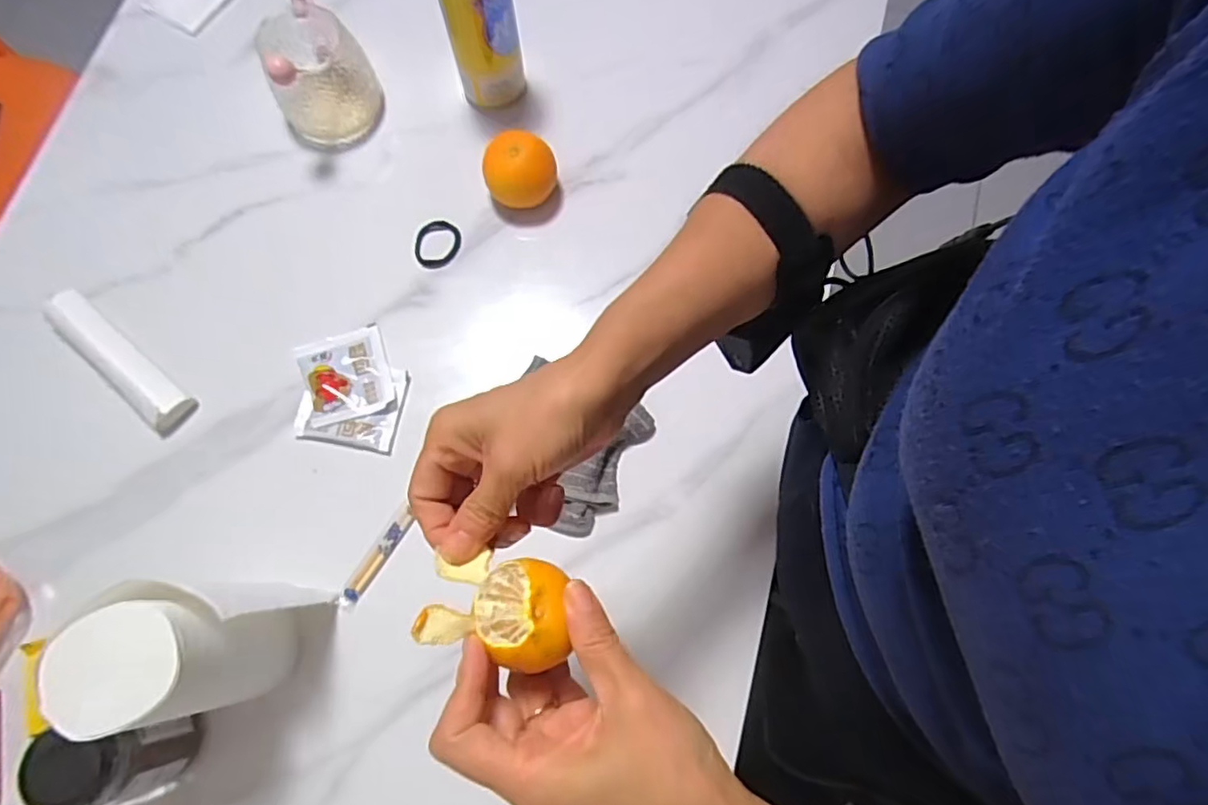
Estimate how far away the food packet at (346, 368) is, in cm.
57.3
